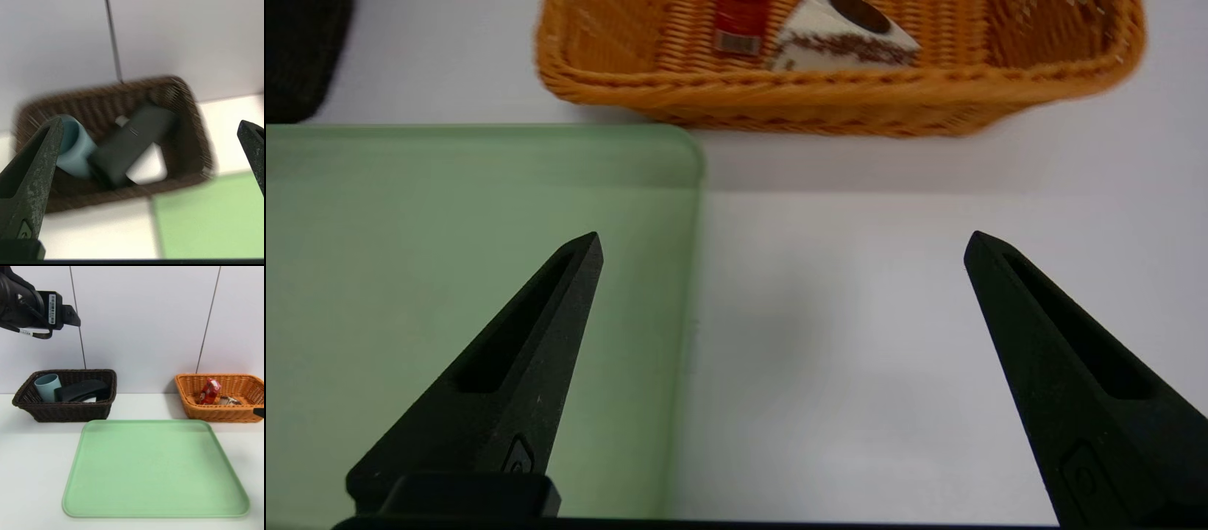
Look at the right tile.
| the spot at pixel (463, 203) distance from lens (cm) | 33 |
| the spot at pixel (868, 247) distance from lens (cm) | 29 |
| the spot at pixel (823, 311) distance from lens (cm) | 28 |
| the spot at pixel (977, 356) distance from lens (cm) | 26 |
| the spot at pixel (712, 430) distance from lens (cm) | 27 |
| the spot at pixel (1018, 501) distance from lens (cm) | 24 |
